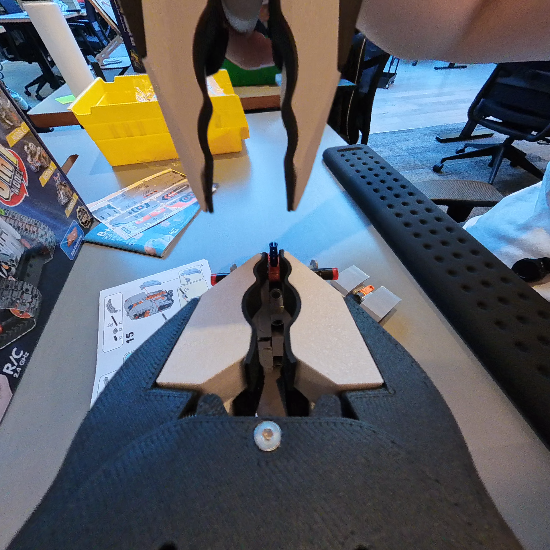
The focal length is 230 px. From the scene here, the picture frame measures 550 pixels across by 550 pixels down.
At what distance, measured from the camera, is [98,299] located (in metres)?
0.27

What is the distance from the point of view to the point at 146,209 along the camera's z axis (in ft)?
1.21

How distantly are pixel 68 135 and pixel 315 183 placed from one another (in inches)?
24.71

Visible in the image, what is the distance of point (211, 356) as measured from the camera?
0.237 ft

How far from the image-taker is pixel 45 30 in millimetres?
567

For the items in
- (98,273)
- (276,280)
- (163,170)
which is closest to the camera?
(276,280)

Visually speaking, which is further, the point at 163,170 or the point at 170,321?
the point at 163,170

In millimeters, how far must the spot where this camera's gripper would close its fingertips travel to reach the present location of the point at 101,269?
261

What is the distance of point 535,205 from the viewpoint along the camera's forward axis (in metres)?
0.34

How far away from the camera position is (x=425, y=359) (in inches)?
8.61

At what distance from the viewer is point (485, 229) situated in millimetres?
372

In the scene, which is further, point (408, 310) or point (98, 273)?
point (98, 273)

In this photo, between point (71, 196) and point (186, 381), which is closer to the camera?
point (186, 381)

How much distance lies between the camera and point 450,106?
108.25 inches

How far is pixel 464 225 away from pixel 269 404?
21.34 inches

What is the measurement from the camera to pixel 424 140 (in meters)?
2.16

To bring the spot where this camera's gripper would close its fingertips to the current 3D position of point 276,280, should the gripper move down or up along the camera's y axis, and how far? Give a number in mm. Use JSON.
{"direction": "down", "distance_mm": 18}

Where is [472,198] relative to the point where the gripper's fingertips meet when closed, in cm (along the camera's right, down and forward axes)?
(46.7, -16.6, 39.2)

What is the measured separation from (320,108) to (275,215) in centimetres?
25.5

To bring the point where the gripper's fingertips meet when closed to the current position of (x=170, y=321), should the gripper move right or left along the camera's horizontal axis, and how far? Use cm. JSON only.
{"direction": "left", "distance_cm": 3.8}

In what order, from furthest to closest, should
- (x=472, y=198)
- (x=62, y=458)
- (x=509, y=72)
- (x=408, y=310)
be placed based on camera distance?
(x=509, y=72)
(x=472, y=198)
(x=408, y=310)
(x=62, y=458)

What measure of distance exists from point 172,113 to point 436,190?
654 millimetres

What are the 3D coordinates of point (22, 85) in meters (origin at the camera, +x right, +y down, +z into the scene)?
(-3.559, -2.672, 3.249)

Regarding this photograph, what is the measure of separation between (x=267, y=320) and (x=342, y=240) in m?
0.22

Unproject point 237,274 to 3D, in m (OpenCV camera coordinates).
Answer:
(-0.018, 0.000, 0.110)

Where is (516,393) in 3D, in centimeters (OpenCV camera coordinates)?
(20.1, 9.9, 19.3)

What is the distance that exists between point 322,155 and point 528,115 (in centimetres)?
173.5
